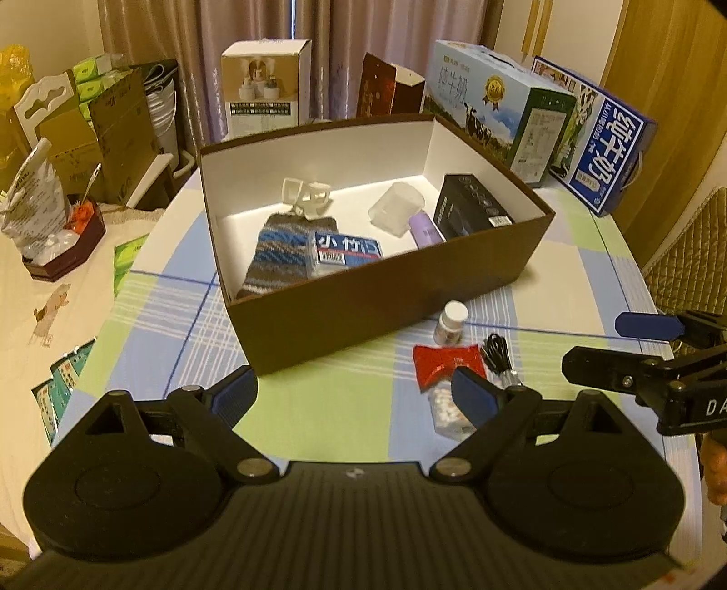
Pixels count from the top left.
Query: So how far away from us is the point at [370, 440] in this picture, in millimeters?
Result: 281 mm or so.
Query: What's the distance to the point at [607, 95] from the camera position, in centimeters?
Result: Close to 40.4 cm.
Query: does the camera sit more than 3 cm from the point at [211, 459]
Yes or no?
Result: yes
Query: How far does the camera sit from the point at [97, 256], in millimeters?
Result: Around 740 mm.
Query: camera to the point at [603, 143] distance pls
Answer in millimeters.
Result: Approximately 457 mm.
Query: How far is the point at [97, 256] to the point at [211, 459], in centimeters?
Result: Close to 97.2 cm.
